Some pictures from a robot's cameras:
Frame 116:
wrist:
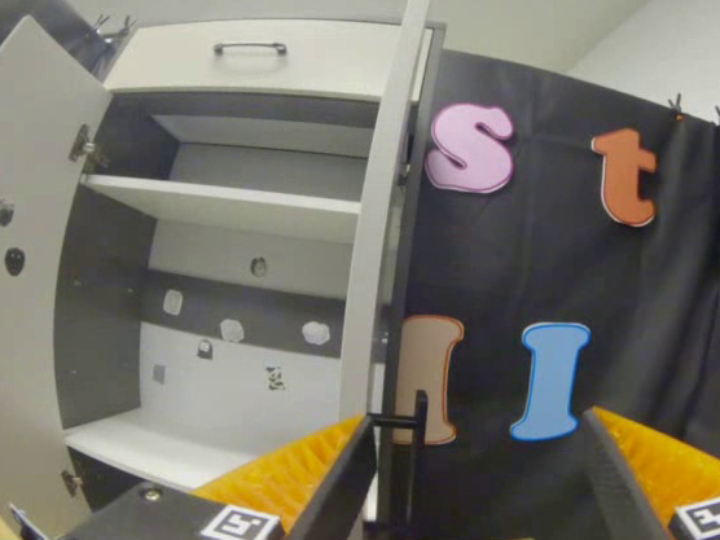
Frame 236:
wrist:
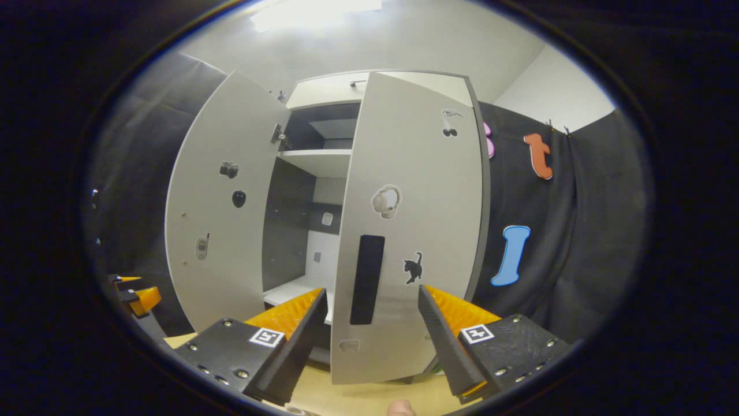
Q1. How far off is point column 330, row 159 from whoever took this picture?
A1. 17.2 inches

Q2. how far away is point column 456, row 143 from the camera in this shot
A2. 11.2 inches

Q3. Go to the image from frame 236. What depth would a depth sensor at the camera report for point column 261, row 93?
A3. 10.9 inches

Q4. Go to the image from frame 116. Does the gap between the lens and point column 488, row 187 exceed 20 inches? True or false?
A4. true

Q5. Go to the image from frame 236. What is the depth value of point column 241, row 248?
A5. 12.6 inches

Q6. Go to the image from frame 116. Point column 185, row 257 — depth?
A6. 30.8 inches

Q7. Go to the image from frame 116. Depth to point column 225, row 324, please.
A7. 30.9 inches

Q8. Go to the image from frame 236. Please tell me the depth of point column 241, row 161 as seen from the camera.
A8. 11.5 inches

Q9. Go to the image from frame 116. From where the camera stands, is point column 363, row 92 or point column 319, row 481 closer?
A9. point column 319, row 481

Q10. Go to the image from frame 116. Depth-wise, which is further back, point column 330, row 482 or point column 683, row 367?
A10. point column 683, row 367

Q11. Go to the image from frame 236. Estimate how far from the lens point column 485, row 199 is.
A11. 11.8 inches

